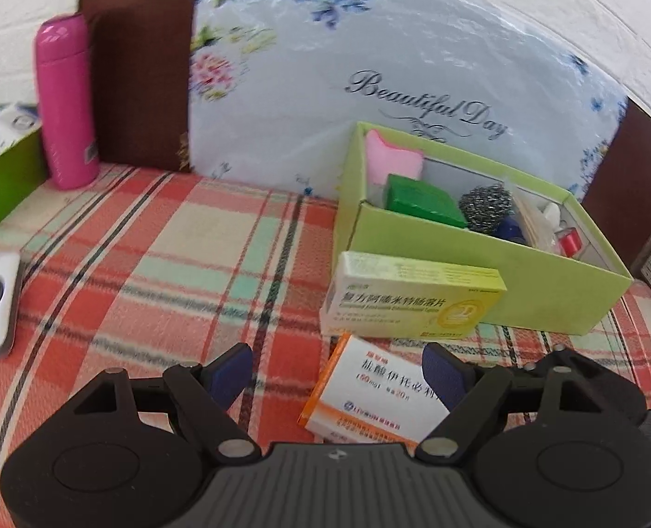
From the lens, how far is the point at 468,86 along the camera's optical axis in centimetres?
28.9

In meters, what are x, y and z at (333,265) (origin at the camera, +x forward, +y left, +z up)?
(0.283, -0.006, -0.002)

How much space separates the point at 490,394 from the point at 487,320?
221 mm

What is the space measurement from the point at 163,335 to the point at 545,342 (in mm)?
329

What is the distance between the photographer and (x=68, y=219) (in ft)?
0.88

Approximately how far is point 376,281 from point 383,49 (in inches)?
8.81

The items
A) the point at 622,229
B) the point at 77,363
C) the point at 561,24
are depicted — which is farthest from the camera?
the point at 622,229

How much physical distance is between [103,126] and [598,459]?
18.83 inches

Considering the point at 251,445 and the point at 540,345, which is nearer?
the point at 251,445

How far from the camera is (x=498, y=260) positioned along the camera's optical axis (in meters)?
0.23

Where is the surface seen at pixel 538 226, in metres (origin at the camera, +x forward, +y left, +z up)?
(0.261, -0.187, 0.034)

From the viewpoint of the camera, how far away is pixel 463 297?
219 mm

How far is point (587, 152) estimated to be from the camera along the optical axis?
314 millimetres

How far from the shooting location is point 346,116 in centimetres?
32.2

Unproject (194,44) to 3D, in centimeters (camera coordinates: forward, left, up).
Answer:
(26.8, 12.9, 21.3)

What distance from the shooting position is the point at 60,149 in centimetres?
27.8

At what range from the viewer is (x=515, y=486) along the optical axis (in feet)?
0.14

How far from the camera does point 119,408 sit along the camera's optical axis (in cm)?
7.0

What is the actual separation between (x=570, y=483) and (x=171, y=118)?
1.335 feet

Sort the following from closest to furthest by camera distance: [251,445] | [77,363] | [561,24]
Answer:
[251,445] < [77,363] < [561,24]

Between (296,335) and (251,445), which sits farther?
(296,335)

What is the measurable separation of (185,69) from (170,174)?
0.12 meters

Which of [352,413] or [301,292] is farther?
[301,292]
